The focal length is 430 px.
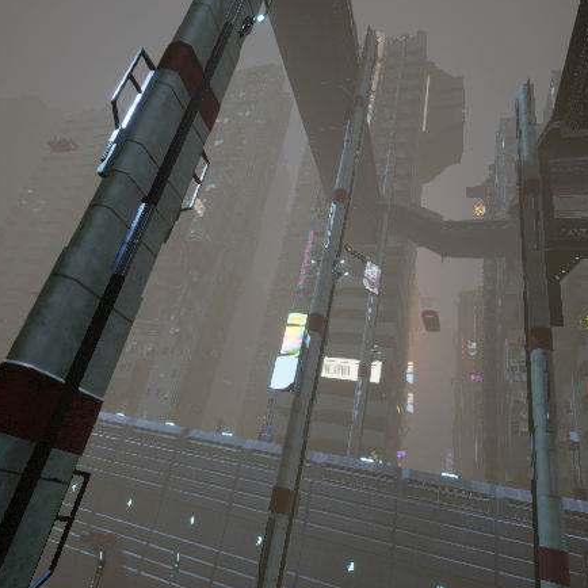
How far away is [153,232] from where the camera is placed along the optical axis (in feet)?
33.4

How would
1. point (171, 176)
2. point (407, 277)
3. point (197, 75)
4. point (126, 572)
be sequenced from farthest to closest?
point (407, 277) > point (126, 572) > point (197, 75) > point (171, 176)

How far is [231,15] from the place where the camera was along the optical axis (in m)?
13.4

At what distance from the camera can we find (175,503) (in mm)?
33944

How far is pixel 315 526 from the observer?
99.6ft

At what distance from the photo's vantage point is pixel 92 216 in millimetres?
8671

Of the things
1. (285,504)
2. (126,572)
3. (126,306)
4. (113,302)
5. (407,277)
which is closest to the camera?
(113,302)

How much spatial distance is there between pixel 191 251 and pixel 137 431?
104 feet

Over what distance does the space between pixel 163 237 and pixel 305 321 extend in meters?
15.1

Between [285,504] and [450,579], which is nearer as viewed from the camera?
[285,504]

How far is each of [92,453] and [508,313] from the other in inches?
1677

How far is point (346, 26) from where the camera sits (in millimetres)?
32705

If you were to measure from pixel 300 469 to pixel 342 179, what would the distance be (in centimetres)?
1785

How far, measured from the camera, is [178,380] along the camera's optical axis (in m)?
56.6

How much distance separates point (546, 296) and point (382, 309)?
29.0m

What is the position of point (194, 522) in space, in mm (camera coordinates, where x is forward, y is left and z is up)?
(32807, 7763, -17556)

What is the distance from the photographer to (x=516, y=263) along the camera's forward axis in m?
48.3

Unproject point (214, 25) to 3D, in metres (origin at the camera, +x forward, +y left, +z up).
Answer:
(12.40, 2.33, 7.75)

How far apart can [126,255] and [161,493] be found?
31.2 m

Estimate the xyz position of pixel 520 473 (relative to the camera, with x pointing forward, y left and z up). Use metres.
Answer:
(38.43, -19.25, -15.39)

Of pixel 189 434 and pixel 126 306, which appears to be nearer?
pixel 126 306

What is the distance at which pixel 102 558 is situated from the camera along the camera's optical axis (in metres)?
20.8
